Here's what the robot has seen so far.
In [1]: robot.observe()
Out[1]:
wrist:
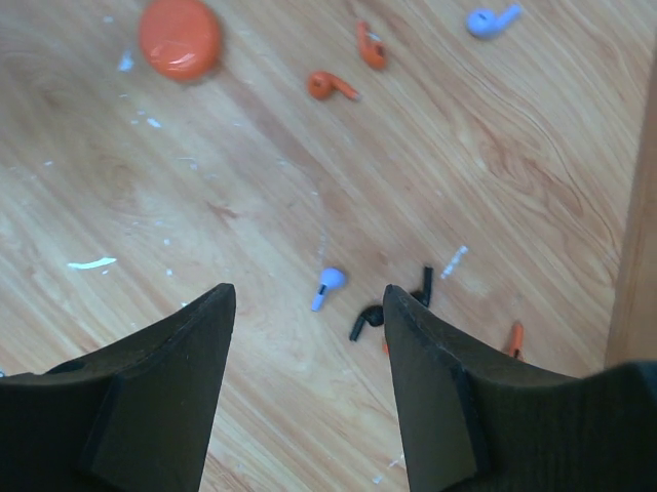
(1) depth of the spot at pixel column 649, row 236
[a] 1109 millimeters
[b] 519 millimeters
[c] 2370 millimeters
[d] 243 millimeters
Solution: d
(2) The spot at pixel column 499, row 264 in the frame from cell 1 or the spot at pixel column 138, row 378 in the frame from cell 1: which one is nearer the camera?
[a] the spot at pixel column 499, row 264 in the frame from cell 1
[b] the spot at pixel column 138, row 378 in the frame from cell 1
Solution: b
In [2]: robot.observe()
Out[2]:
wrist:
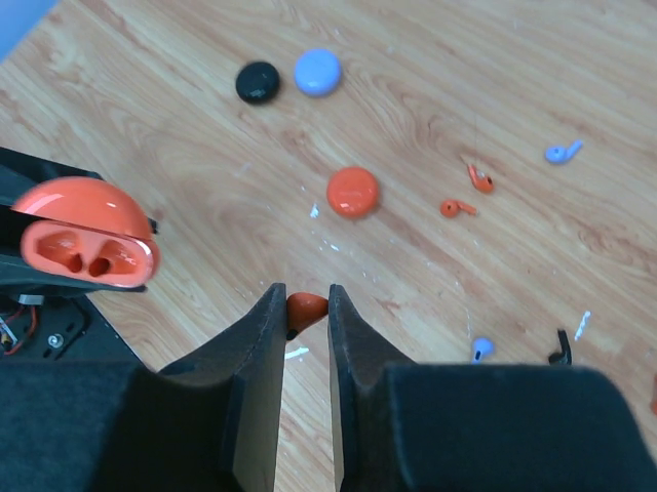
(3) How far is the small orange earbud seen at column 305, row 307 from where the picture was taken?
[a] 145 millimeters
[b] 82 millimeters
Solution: a
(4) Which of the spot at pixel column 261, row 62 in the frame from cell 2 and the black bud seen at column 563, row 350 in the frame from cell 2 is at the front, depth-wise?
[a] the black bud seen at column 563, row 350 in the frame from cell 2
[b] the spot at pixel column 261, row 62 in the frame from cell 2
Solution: a
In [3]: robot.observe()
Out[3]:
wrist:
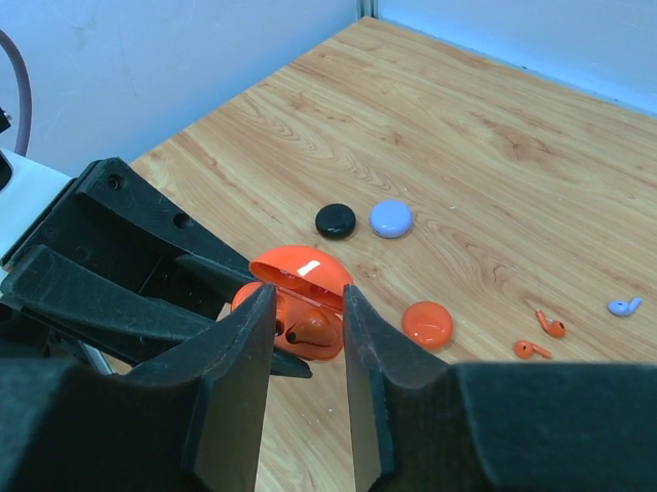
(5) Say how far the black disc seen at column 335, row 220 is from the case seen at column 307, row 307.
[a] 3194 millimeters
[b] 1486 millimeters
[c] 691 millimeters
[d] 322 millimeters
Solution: d
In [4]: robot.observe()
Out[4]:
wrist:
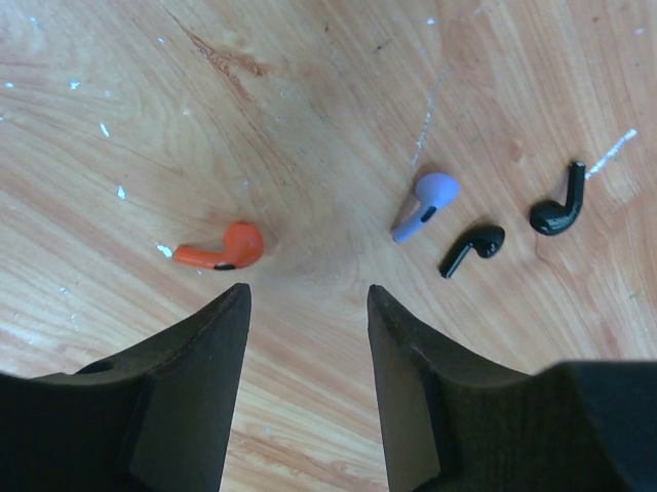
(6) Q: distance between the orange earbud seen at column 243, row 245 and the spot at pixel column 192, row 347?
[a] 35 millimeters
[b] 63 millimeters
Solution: b
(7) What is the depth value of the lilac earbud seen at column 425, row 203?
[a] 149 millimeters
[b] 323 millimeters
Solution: a
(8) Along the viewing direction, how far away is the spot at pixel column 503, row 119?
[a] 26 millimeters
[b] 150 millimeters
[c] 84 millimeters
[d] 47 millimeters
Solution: b
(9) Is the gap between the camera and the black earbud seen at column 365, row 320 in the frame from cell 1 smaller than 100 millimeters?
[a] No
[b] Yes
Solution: a
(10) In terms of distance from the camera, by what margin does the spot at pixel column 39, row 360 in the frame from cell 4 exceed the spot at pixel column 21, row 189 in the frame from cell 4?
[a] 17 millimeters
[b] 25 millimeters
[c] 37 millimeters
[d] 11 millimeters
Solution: c
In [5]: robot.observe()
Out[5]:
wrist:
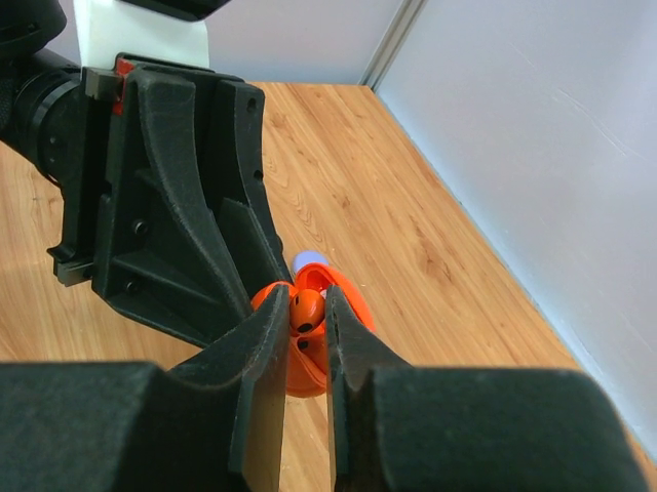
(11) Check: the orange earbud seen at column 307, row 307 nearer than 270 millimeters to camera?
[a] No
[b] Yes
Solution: b
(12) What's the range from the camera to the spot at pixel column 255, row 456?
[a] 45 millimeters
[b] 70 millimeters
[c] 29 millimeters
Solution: b
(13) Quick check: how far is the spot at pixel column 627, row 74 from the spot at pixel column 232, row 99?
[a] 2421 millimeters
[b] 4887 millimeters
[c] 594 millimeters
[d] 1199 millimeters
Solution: c
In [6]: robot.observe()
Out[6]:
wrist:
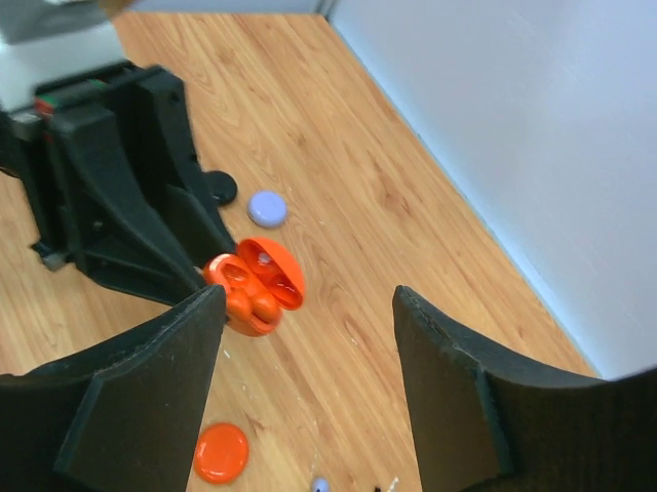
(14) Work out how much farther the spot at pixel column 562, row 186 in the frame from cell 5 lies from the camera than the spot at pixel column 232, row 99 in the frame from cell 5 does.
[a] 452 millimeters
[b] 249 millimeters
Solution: a
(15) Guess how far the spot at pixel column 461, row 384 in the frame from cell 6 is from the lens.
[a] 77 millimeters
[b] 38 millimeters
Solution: a
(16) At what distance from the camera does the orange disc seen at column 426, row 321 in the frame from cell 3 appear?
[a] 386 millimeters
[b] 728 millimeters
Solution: a
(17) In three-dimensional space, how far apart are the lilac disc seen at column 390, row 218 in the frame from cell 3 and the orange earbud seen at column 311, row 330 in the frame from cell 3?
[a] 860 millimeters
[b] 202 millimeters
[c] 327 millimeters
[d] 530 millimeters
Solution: c
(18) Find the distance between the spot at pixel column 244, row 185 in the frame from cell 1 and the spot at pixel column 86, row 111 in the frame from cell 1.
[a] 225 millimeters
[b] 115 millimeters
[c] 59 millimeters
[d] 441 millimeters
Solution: b
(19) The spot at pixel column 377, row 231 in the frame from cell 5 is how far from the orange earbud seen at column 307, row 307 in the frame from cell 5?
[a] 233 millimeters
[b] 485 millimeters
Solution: b
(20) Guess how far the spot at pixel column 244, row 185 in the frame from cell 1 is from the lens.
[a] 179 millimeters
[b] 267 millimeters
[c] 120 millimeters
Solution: b
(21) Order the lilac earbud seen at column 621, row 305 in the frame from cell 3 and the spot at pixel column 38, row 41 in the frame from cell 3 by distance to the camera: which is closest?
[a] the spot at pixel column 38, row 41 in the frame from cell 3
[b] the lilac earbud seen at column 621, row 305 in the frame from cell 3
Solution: b
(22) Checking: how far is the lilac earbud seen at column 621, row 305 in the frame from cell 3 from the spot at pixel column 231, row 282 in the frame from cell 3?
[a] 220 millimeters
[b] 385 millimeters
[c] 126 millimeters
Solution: b
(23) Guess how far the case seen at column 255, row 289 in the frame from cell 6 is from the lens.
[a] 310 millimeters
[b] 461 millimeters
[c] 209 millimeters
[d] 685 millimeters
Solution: c
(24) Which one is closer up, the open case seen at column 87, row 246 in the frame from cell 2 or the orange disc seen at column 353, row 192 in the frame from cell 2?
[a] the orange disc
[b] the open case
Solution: b
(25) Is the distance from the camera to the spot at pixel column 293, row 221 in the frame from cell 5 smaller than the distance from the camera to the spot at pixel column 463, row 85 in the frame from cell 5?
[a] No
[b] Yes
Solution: b
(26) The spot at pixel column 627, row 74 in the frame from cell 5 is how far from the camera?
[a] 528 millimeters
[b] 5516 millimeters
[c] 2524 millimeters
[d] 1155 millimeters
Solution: a
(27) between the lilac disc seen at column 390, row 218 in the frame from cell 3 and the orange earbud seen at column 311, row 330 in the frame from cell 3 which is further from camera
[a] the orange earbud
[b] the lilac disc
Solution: b
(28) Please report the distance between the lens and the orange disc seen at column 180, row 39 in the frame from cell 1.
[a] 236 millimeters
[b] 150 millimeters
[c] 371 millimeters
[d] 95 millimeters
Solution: a
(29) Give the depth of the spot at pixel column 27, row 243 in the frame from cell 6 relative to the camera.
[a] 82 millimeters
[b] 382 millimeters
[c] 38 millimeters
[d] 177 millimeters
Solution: b
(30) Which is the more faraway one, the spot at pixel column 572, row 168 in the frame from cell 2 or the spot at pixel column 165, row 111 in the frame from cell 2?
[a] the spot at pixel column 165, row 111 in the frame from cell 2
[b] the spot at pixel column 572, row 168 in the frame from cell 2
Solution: a
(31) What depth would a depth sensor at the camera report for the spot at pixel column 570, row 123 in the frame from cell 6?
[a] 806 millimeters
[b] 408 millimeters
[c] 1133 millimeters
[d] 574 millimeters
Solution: d
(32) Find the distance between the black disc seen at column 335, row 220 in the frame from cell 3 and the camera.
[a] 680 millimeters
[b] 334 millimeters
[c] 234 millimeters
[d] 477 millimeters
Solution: d
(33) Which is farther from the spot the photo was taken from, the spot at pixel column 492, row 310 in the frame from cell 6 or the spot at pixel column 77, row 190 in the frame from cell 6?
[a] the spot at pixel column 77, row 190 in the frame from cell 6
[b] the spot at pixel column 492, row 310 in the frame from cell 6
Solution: b
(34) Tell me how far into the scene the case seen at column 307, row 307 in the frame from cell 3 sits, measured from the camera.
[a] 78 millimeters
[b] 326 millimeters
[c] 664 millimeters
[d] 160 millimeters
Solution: d
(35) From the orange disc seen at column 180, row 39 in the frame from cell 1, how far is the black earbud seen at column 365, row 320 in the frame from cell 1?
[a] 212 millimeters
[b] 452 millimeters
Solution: a
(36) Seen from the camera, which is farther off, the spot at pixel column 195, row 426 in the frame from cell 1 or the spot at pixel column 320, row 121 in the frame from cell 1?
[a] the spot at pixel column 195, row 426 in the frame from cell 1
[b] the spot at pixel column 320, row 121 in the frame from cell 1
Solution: b
